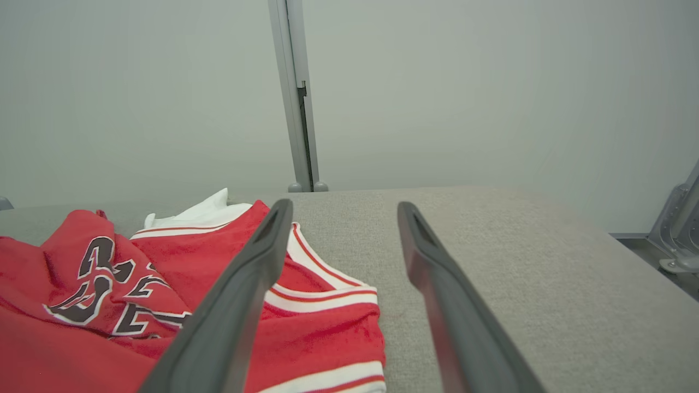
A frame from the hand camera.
If I'm looking through this camera, how far away is the point at <569, 284>?
a) 3 cm b) 24 cm c) 5 cm d) 11 cm
Answer:
b)
What distance separates the point at <252, 146> from the point at <413, 107>?
a) 40 cm b) 24 cm
Answer:
a)
Estimate how far from the lens the point at <413, 107> is.
a) 112 cm b) 62 cm c) 34 cm
Answer:
b)
Report the point-to-point distance between the point at <572, 173> and the point at <317, 221>.
a) 43 cm b) 15 cm c) 71 cm d) 25 cm
Answer:
c)
